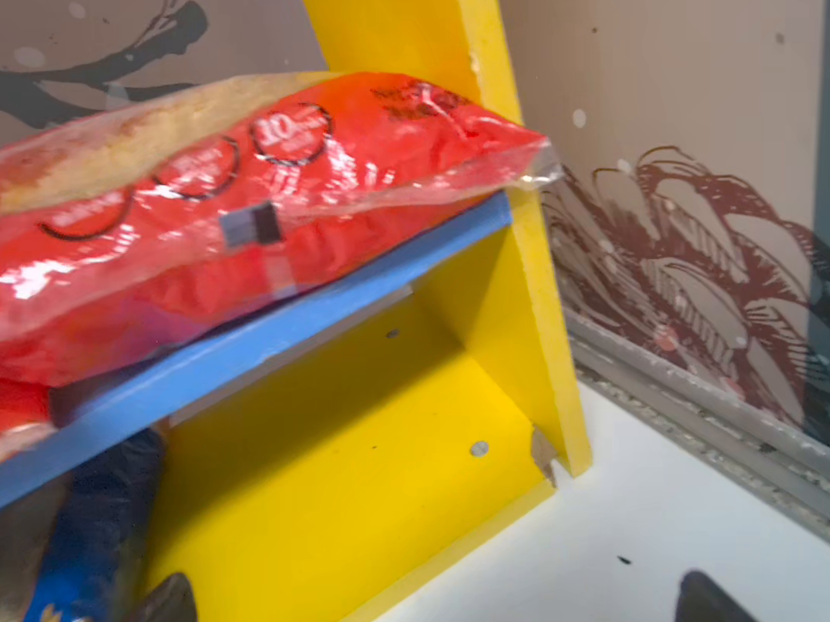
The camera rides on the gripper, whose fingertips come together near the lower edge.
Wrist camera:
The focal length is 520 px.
fingertip move to the red bag near column 52, row 293 ... 8.6 cm left; 3.6 cm up; 4.5 cm forward
